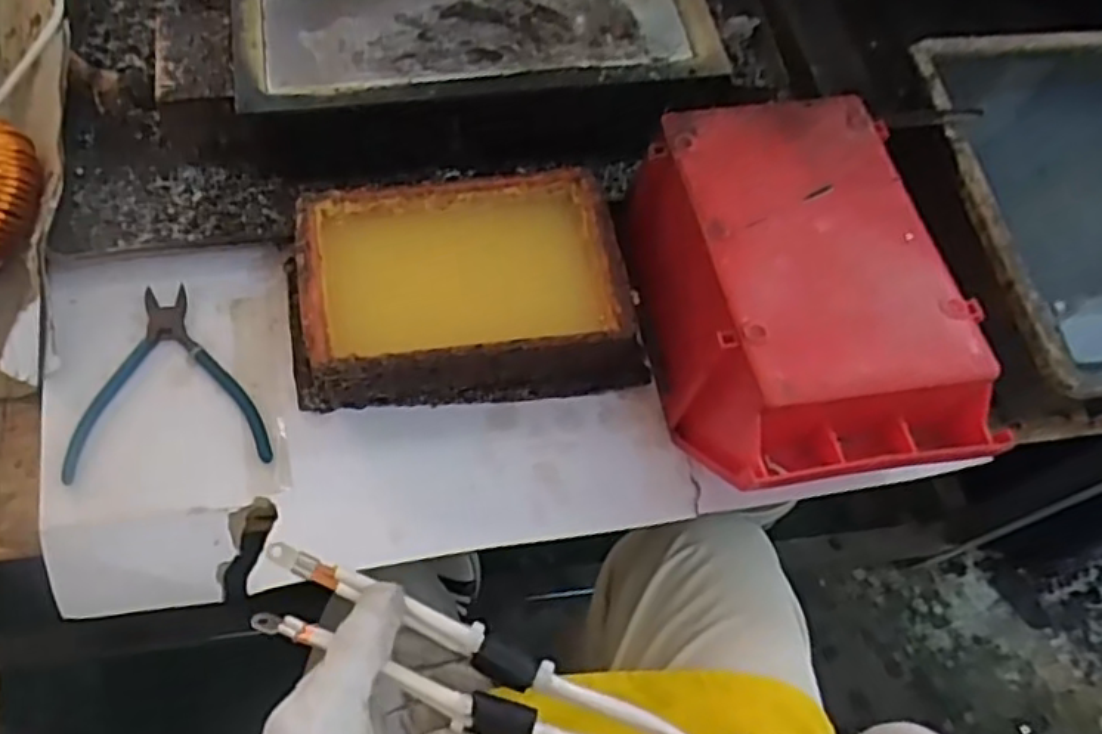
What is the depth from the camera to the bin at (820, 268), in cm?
53.2
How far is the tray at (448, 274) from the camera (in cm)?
56.1
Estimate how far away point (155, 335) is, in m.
0.556
